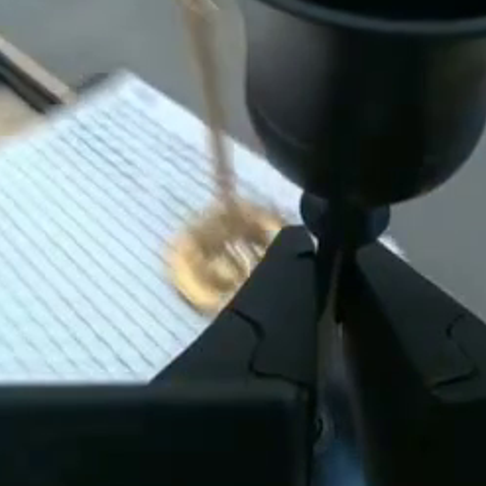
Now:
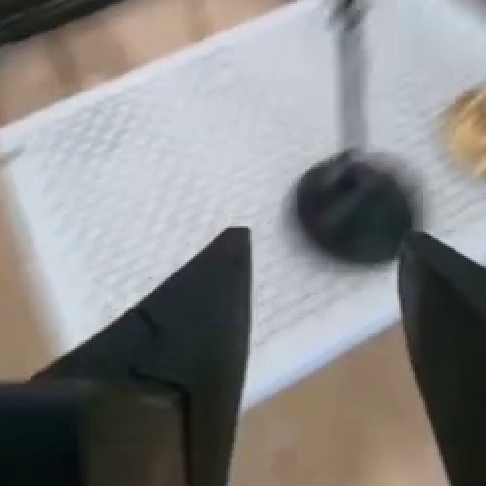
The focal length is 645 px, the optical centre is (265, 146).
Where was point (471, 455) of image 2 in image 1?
on the gripper
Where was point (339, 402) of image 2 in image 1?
out of view
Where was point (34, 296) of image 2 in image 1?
out of view
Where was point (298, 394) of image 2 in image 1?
out of view
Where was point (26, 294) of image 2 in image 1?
out of view
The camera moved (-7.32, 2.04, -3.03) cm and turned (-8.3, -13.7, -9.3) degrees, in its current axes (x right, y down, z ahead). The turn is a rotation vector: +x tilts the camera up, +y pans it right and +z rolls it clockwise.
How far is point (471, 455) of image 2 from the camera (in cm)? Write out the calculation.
In image 1: it moves with the camera, so can't triangulate
Estimated depth ~ 7.6 cm
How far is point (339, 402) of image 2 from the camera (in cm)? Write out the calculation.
In image 1: out of view, so can't triangulate
Estimated depth ~ 42.3 cm
